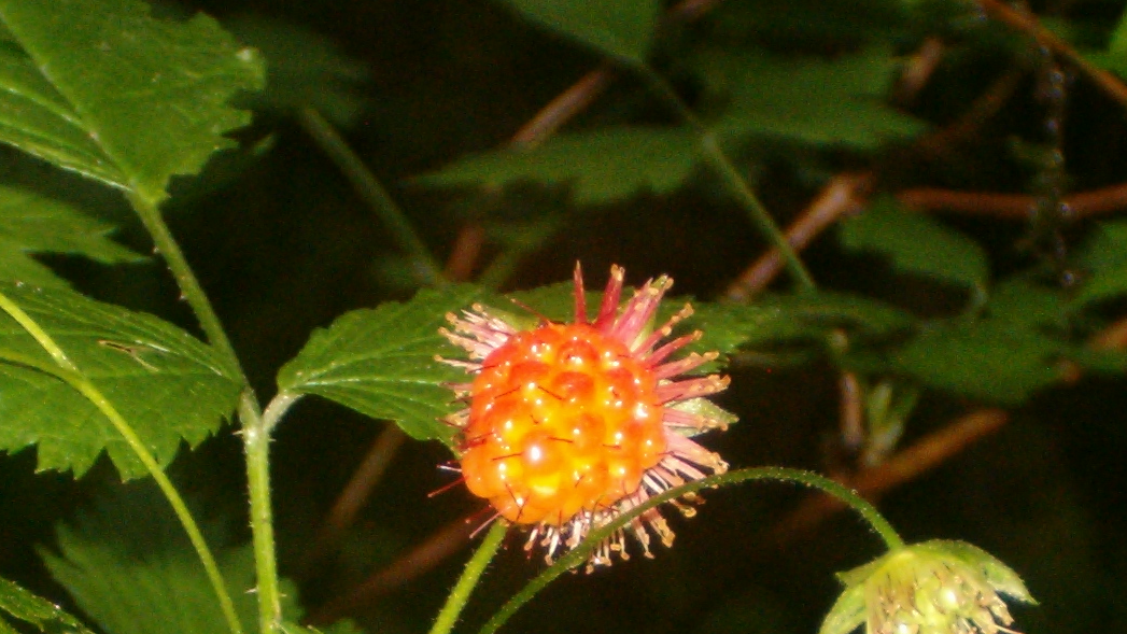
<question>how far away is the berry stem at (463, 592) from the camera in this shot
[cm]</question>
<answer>roughly 17.8 cm</answer>
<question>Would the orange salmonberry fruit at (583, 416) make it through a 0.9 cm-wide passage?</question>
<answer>no</answer>
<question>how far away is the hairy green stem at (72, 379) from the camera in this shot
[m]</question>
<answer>roughly 0.175 m</answer>
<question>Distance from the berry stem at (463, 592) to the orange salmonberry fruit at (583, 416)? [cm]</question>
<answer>roughly 2.0 cm</answer>
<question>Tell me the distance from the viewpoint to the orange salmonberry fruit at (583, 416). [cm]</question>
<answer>roughly 18.8 cm</answer>
